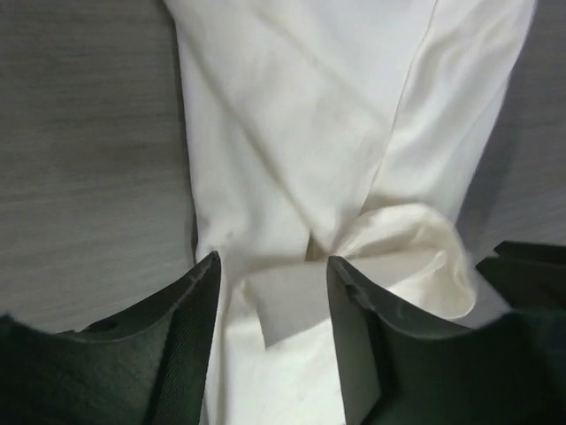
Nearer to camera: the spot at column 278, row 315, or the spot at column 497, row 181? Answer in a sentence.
Comparing the spot at column 278, row 315 with the spot at column 497, row 181, the nearer to the camera is the spot at column 278, row 315.
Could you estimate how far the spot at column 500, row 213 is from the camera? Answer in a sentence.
The spot at column 500, row 213 has a depth from the camera of 32.9 cm.
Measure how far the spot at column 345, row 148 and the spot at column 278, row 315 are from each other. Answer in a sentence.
Taking depth into account, the spot at column 345, row 148 and the spot at column 278, row 315 are 9.8 cm apart.
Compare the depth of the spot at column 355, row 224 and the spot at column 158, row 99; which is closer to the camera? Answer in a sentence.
In this photo, of the spot at column 355, row 224 and the spot at column 158, row 99, the one closer to the camera is the spot at column 158, row 99.
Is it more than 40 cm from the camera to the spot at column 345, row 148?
no
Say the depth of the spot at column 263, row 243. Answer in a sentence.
The distance between the lens and the spot at column 263, row 243 is 20.3 cm.
